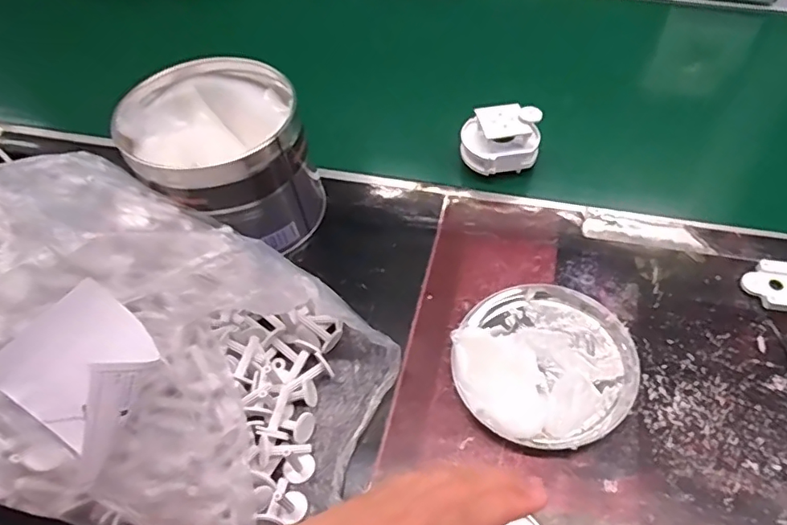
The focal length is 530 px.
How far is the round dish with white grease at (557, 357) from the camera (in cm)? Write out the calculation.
Edges: (450, 367), (639, 367)
Real span ≈ 13.5 cm
Span in pixels = 639 - 450 = 189 px
Distance = focal length × real span / span in pixels = 530 × 13.5 / 189 = 37.9 cm
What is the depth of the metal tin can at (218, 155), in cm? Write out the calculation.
Edges: (113, 142), (307, 142)
Real span ≈ 15.5 cm
Span in pixels = 307 - 113 = 194 px
Distance = focal length × real span / span in pixels = 530 × 15.5 / 194 = 42.3 cm
